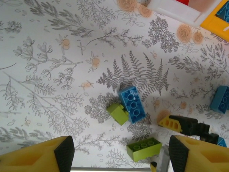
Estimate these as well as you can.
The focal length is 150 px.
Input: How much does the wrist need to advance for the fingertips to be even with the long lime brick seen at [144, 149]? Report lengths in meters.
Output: 0.130 m more.
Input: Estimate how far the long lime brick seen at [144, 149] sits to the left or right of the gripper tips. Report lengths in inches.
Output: Around 1.8 in right.
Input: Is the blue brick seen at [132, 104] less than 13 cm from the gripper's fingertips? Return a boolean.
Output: False
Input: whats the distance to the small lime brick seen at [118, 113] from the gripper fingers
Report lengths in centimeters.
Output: Around 16.1 cm, I'd say.
